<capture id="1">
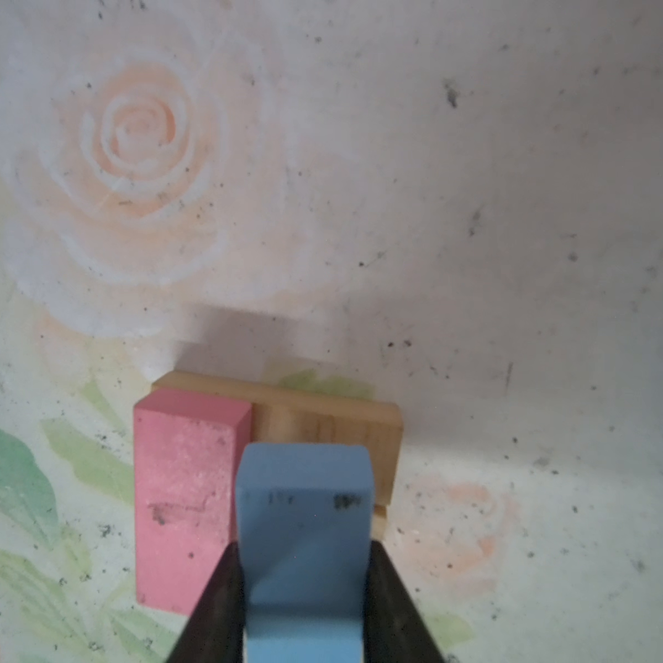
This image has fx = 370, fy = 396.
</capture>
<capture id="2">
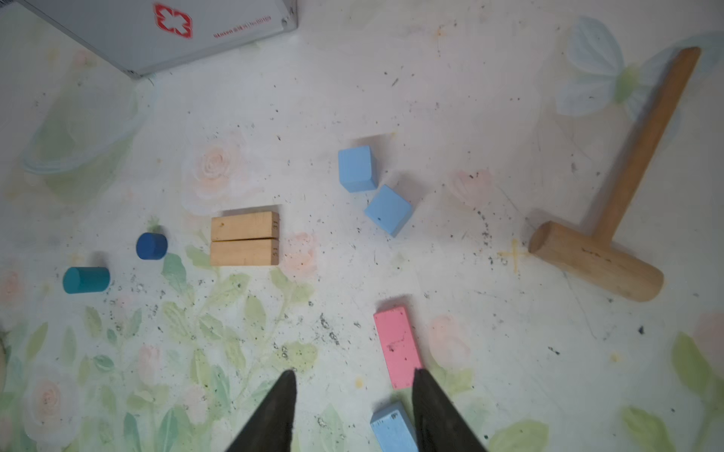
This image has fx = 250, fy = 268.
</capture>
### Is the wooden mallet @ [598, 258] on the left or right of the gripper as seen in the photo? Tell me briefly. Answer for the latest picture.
From what I can see, right.

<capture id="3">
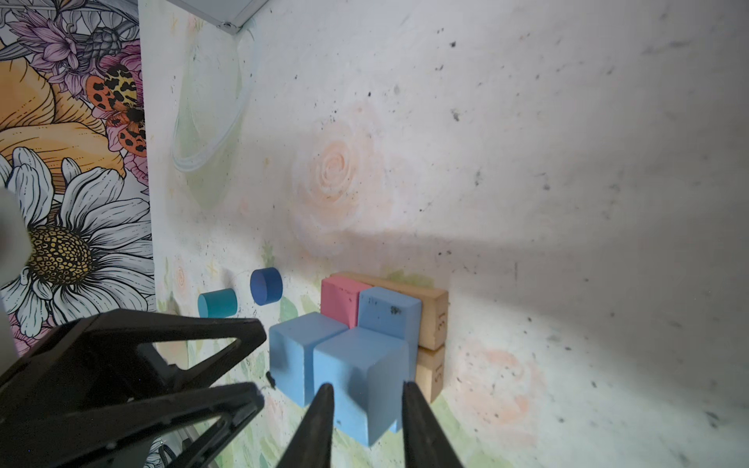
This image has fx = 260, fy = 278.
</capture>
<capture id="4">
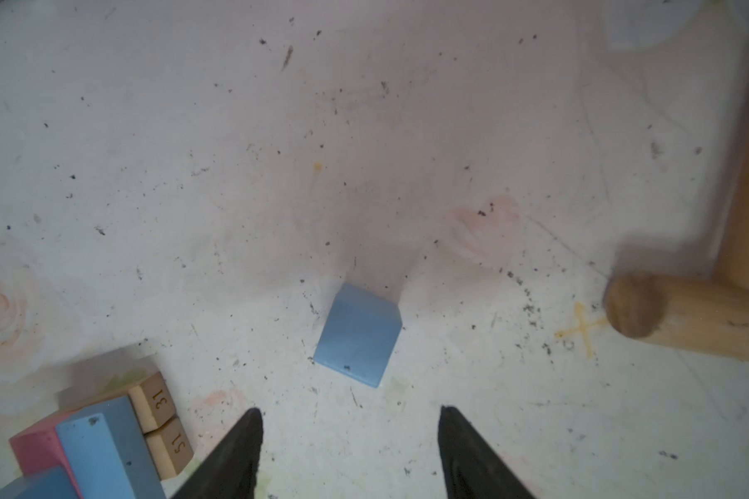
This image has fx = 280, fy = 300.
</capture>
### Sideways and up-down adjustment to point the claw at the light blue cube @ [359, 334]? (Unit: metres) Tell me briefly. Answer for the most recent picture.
0.005 m right and 0.010 m up in the gripper's frame.

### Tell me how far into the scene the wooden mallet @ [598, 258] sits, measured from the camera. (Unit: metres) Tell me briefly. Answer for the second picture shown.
About 0.176 m.

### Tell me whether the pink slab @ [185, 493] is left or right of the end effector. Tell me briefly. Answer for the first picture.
Left, judging by the image.

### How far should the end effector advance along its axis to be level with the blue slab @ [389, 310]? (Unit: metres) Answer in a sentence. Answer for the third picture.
I'd say 0.036 m.

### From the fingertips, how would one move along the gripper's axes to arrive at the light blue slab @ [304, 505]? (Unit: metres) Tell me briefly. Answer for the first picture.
0.001 m right, 0.027 m up and 0.007 m back.

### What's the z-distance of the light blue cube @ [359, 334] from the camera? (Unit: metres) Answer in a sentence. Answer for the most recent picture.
It's 0.117 m away.

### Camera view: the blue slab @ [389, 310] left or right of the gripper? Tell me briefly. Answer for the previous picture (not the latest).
Right, I think.

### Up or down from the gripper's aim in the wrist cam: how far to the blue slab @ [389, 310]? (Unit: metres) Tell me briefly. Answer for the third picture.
Roughly 0.008 m up.

